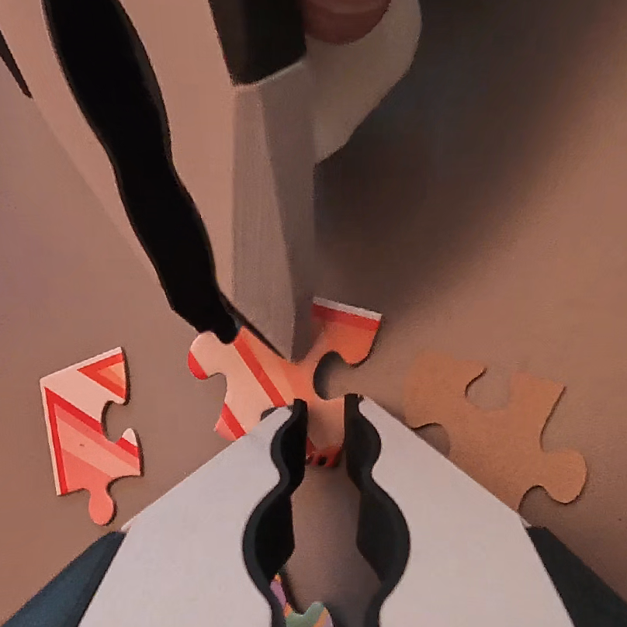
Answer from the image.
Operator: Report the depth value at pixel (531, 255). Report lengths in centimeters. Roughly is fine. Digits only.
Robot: 14
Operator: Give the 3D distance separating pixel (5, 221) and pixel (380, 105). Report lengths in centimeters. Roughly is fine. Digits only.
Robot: 13
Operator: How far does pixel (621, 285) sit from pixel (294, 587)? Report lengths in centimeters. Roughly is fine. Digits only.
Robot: 10
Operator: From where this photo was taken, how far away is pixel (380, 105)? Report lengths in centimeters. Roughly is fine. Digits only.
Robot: 17
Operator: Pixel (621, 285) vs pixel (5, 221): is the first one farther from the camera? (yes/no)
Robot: no
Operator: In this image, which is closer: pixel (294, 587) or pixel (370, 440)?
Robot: pixel (370, 440)
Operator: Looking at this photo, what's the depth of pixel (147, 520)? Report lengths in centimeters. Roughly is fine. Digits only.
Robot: 9
